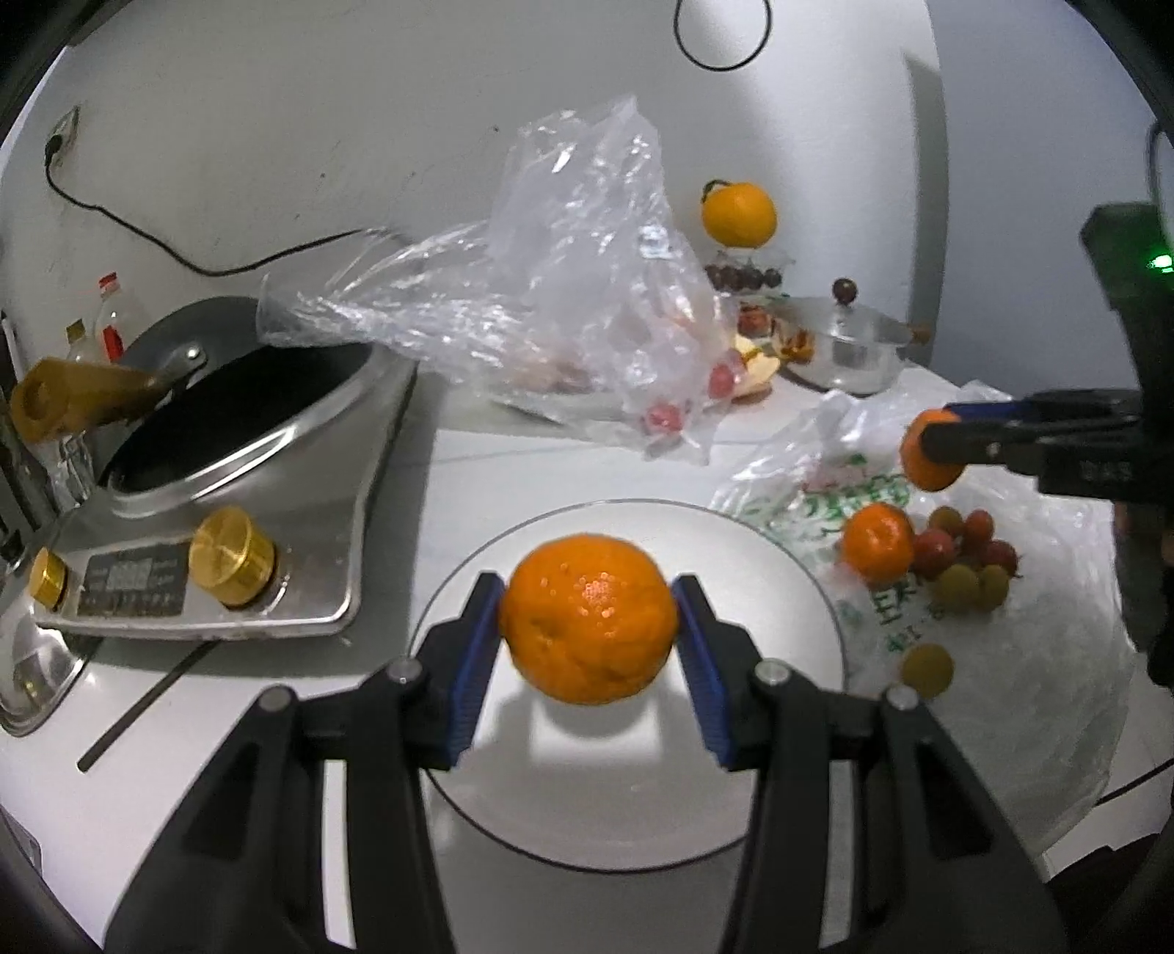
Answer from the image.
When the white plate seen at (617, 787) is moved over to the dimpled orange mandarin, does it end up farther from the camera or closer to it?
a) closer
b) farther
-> a
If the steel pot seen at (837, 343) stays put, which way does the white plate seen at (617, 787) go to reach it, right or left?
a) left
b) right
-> b
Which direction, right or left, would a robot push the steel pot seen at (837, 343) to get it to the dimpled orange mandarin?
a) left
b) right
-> a
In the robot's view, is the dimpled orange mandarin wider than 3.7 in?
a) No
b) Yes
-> a
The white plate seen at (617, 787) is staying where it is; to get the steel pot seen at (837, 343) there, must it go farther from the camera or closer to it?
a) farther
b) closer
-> b
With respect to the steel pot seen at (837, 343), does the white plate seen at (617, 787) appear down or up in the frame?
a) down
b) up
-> a
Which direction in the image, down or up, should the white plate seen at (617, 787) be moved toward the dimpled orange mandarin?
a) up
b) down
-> a
